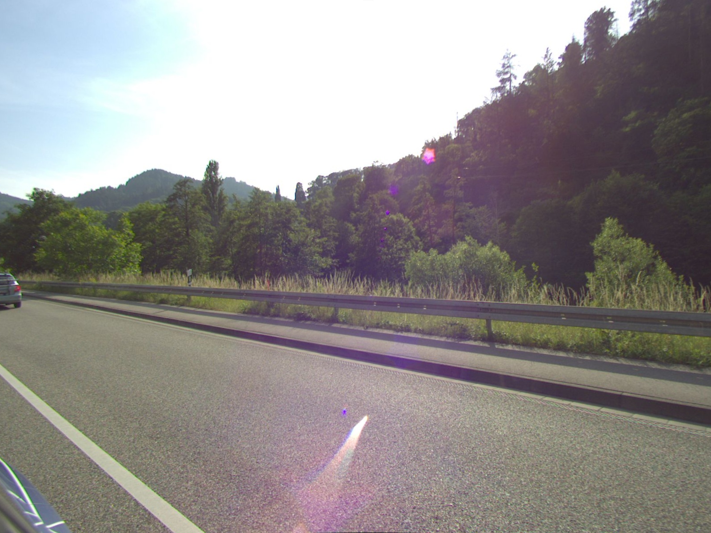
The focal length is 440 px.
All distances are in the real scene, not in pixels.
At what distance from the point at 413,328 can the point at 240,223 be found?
40503mm

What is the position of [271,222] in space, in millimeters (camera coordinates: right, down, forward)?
(-7760, -3962, 41367)

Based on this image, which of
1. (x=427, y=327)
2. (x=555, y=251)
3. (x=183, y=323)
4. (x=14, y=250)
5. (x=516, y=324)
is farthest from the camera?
(x=555, y=251)

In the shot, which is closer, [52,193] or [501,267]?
[501,267]

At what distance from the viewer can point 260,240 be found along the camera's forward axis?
40615mm

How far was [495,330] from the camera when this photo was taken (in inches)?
295

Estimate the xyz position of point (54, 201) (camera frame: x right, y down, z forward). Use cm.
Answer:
(-3003, -633, 4535)

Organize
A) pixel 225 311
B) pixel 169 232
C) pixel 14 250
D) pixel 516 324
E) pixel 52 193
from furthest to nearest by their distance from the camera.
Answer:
1. pixel 169 232
2. pixel 52 193
3. pixel 14 250
4. pixel 225 311
5. pixel 516 324

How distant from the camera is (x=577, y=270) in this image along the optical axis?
5898cm

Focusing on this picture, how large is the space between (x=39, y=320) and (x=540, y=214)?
208 ft

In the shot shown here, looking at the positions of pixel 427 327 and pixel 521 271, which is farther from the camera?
pixel 521 271

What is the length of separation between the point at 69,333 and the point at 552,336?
10953 mm

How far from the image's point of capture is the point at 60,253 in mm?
30163

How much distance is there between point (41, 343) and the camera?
981cm

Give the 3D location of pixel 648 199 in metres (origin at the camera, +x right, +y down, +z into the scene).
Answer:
(37.52, -8.30, 55.50)

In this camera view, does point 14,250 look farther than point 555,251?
No

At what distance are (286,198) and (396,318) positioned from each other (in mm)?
37312

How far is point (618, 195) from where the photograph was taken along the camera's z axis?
2252 inches

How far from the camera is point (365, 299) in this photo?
979 cm

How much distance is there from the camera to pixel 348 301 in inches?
399

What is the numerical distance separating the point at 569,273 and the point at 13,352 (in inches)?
2541

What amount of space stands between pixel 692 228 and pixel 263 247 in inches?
2029

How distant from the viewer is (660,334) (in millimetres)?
6143
